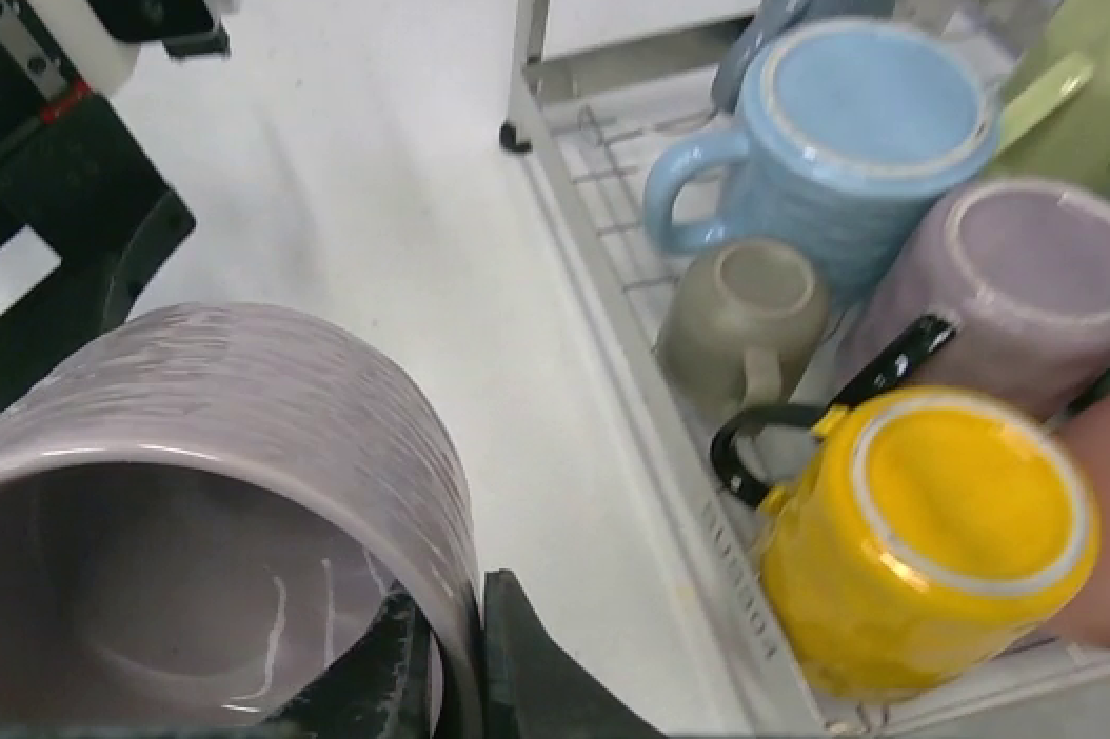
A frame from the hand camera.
> open gripper how much for the cup near 744,327, in centimeters? Number only.
5.9
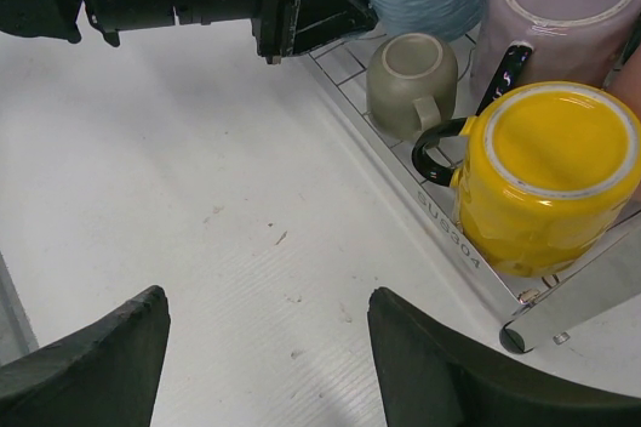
> open gripper how much for the small grey-beige mug, in centimeters? Number only.
6.2
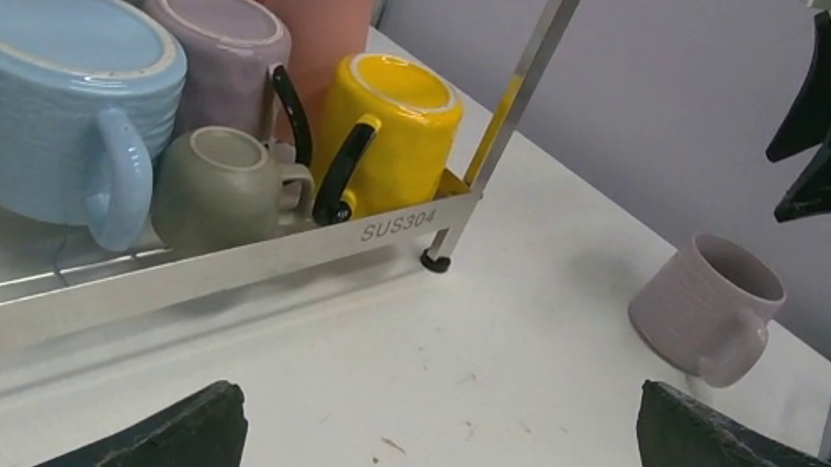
> open gripper how much for the yellow cup near 392,118, in centimeters? Number only.
7.9
